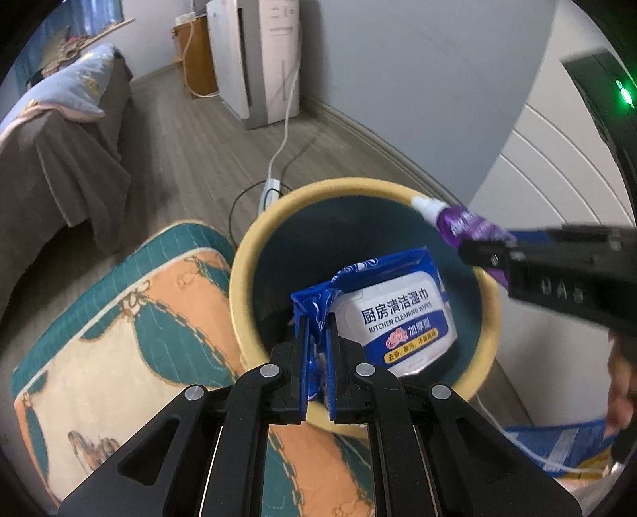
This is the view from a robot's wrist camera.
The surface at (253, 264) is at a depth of 20.8 centimetres.
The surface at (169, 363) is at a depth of 18.3 centimetres.
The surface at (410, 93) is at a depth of 47.1 centimetres.
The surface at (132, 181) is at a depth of 66.2 centimetres.
